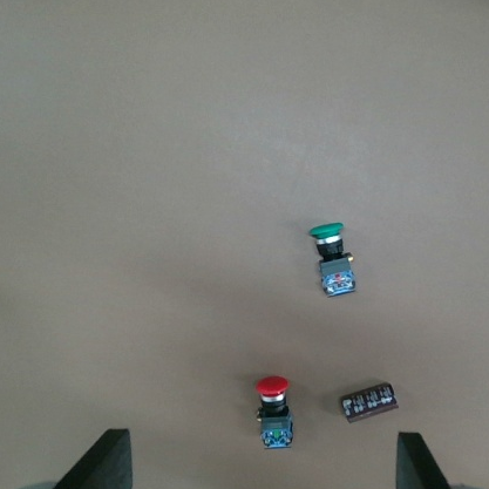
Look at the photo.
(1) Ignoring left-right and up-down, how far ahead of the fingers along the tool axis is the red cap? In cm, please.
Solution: 34.9 centimetres
